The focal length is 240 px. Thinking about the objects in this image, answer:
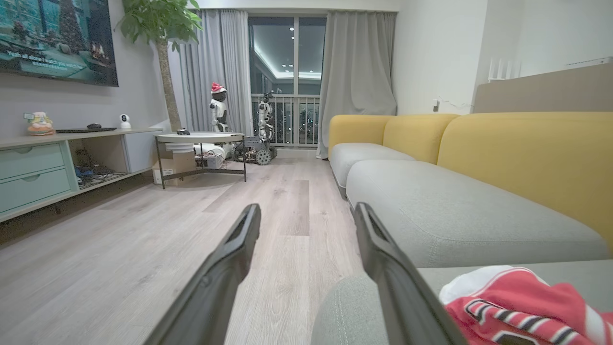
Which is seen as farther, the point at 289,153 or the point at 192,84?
the point at 289,153

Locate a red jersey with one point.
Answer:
(517, 306)

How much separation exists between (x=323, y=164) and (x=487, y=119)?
7.163ft

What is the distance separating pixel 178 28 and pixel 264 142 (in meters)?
1.563

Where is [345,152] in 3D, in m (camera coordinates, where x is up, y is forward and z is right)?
(0.179, 2.071, 0.337)

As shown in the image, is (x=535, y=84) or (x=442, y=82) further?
(x=442, y=82)

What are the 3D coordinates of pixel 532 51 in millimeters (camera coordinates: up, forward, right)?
(828, 1561, 1529)

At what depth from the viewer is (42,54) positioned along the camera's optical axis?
1.472 meters

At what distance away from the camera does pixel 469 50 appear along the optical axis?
1.825 meters

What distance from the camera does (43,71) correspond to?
4.863 ft

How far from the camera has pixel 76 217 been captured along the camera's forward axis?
1.522m

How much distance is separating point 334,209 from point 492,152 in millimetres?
957

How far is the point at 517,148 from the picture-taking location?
1.000 meters

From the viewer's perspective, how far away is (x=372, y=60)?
134.99 inches

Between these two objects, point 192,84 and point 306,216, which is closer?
point 306,216

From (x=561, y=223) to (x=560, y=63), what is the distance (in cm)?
133.2

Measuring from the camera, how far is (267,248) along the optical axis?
118.5 cm

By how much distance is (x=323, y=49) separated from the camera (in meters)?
3.625
